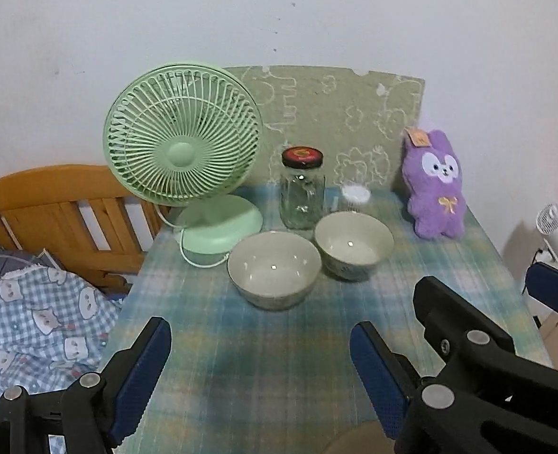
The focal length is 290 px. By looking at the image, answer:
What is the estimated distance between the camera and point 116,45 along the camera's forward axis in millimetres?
440

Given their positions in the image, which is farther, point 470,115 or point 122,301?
point 122,301

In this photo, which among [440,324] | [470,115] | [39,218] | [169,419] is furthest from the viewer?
[39,218]

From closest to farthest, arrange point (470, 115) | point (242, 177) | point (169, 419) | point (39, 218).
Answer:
point (169, 419)
point (242, 177)
point (470, 115)
point (39, 218)

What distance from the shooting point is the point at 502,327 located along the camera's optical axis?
0.351 meters

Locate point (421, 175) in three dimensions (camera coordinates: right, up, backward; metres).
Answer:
(0.277, 0.101, -0.512)

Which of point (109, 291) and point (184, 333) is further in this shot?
point (109, 291)

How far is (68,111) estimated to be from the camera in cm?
51.3

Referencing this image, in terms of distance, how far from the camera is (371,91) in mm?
512

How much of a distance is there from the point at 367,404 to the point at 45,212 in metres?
0.917

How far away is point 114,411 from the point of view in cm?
5.8

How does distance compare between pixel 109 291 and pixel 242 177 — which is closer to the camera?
pixel 242 177

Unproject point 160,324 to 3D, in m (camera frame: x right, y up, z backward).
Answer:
(-0.045, -0.037, -0.101)

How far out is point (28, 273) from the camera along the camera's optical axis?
2.071 feet

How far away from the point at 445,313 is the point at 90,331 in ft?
2.641

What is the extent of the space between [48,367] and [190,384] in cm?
47.0

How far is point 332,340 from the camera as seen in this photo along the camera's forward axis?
1.192 ft

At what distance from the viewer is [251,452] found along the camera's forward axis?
0.805ft

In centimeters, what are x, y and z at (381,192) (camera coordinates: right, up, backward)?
(23.4, 8.0, -63.1)

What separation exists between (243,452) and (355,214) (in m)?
0.385

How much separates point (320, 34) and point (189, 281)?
0.496 meters

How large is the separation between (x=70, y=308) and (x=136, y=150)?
0.627 meters

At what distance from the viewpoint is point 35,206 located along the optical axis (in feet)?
2.111
